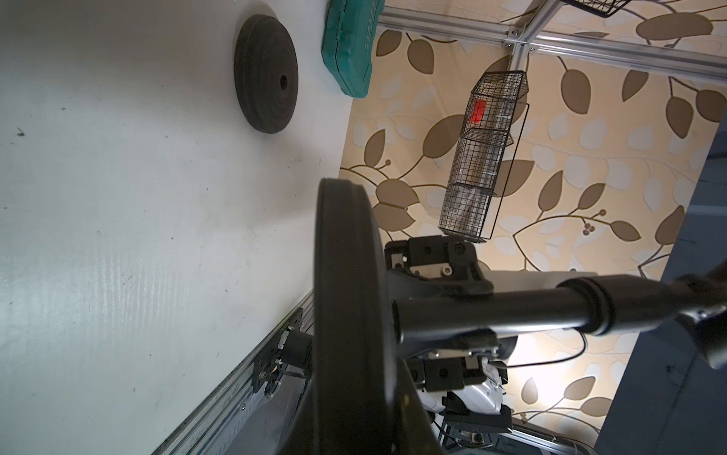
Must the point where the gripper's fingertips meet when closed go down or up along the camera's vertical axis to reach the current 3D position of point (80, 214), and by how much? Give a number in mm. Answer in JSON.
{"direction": "up", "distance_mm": 58}

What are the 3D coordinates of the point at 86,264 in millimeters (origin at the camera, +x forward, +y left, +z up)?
(161, 175, -22)

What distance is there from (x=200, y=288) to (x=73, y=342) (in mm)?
106

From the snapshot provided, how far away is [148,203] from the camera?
192 mm

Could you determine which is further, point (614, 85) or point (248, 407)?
point (614, 85)

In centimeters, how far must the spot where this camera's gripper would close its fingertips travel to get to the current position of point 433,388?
14.1

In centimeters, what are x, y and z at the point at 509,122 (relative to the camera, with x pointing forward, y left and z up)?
(60.8, -35.2, 23.5)

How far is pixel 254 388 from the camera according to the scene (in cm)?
44.2

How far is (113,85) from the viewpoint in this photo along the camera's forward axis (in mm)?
154

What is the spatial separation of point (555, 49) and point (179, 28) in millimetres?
841

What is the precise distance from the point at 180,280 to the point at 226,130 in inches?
5.64

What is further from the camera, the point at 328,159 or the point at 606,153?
the point at 606,153

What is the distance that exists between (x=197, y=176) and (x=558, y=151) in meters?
0.843

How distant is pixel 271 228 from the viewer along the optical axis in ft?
1.287

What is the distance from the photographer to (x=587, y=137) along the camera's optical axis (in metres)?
0.682

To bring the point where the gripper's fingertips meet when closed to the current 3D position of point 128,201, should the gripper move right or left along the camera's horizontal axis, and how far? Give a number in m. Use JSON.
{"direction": "left", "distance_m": 0.164}

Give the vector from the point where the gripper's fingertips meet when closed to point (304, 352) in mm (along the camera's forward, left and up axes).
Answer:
(420, 119, -188)

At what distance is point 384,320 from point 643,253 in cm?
99.2

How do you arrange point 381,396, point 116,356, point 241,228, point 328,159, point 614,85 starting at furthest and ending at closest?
point 614,85
point 328,159
point 241,228
point 116,356
point 381,396

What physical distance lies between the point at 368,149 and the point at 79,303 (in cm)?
69.8

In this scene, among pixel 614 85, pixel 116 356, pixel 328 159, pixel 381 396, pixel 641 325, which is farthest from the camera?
pixel 614 85

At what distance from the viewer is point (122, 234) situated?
178 mm

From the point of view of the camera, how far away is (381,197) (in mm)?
786

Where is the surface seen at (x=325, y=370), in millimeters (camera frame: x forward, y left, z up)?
(60, 9, -32)

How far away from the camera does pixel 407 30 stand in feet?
2.349

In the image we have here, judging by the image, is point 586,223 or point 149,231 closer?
point 149,231

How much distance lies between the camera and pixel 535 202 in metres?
0.716
